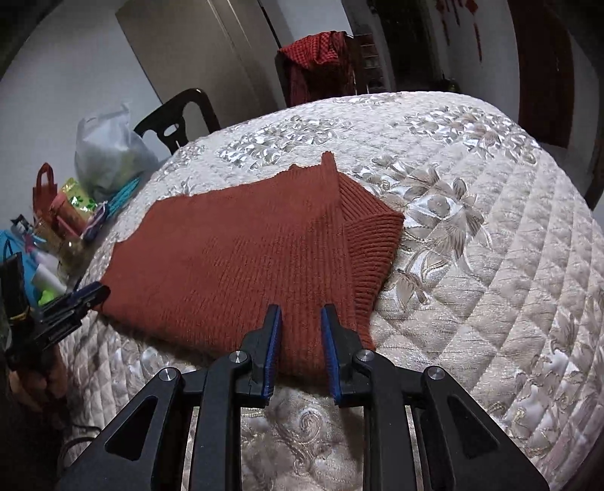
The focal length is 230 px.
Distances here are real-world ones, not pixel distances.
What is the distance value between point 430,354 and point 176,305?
173 mm

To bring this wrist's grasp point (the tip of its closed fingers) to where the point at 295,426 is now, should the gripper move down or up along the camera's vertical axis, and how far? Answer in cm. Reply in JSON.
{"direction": "down", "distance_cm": 6.0}

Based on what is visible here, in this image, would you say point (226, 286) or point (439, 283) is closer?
point (439, 283)

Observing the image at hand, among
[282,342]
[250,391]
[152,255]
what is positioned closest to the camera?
[250,391]

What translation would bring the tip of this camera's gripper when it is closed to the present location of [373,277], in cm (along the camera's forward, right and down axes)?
(0.4, 4.3, -2.2)

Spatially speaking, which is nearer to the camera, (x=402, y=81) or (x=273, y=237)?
(x=273, y=237)

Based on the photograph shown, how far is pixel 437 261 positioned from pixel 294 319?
0.334 feet

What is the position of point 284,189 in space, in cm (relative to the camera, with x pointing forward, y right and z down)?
(22.0, -1.5, -6.3)

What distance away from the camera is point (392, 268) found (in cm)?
14.8

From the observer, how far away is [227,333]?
0.130 m

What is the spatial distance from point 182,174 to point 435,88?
3405 millimetres

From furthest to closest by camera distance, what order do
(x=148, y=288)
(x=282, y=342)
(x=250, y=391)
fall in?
1. (x=148, y=288)
2. (x=282, y=342)
3. (x=250, y=391)

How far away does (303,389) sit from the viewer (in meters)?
0.117

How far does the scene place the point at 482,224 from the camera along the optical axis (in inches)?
5.53

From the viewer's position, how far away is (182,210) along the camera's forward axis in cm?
27.6

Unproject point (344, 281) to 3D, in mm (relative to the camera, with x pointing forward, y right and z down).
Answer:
(133, 26, 16)

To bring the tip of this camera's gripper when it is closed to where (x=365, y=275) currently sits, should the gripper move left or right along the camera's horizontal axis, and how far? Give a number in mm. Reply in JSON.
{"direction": "right", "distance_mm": 38}

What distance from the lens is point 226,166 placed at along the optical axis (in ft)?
1.160

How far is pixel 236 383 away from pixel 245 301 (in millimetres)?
74

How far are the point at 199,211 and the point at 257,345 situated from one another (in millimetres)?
216

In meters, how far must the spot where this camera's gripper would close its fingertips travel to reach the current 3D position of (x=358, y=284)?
0.038

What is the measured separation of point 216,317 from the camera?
0.138 metres

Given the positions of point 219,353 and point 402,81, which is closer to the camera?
point 219,353

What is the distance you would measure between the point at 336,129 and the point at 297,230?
0.763 feet

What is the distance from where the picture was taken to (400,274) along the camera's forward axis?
0.469ft

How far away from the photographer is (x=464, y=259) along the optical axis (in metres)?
0.131

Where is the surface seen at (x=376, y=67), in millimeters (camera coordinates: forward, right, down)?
(2092, 963, -2338)
